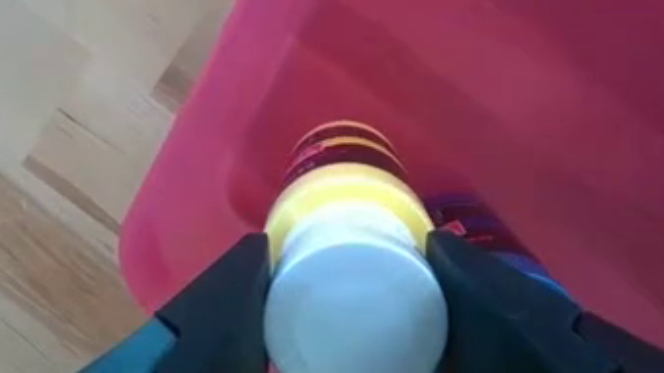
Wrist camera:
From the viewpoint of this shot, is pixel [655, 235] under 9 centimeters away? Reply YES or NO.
NO

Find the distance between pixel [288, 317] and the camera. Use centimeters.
9.1 centimeters

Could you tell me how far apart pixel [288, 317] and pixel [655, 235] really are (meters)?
0.162 meters

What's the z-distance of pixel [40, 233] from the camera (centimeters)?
21.5 centimeters

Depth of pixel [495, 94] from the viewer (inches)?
8.0 inches

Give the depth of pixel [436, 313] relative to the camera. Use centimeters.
9.1 centimeters

